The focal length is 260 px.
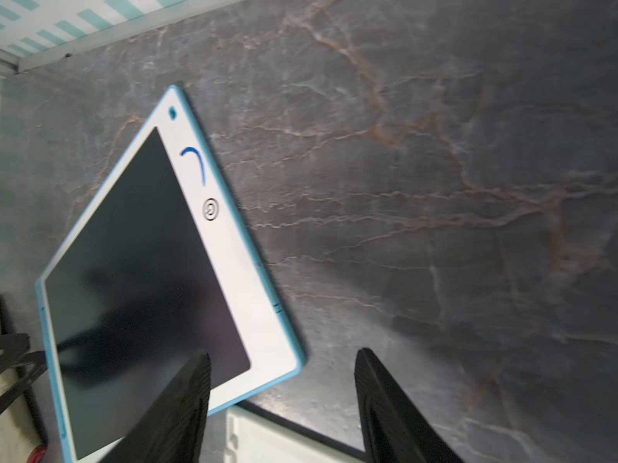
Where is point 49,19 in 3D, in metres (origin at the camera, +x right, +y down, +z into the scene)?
(-0.293, -0.223, 0.259)

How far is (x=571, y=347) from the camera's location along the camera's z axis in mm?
94

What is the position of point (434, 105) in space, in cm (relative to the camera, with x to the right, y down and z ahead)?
(5.0, -4.8, 11.1)

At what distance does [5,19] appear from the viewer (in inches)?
11.01

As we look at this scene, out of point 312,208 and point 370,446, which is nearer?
point 370,446

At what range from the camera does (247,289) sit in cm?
14.3

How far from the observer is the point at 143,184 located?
0.187 m

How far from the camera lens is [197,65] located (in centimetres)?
17.0

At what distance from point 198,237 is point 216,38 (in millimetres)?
122

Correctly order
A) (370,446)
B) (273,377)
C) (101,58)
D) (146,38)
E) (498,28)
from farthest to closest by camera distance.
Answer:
(101,58)
(146,38)
(273,377)
(498,28)
(370,446)

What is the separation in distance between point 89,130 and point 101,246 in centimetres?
11.3

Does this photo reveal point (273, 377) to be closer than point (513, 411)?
No

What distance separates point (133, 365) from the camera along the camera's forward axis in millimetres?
186

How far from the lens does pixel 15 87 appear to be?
1.107 ft

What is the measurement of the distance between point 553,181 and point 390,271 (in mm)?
60

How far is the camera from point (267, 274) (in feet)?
0.462

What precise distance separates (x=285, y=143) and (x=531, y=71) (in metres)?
0.099

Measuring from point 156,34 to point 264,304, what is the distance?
0.214 metres

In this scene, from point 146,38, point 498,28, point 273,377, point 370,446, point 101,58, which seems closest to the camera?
point 370,446

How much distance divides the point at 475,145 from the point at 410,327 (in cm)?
7.1

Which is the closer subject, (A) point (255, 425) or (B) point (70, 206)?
(A) point (255, 425)

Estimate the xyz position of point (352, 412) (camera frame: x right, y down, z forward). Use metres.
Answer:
(0.019, 0.076, 0.121)

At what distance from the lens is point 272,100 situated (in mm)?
143
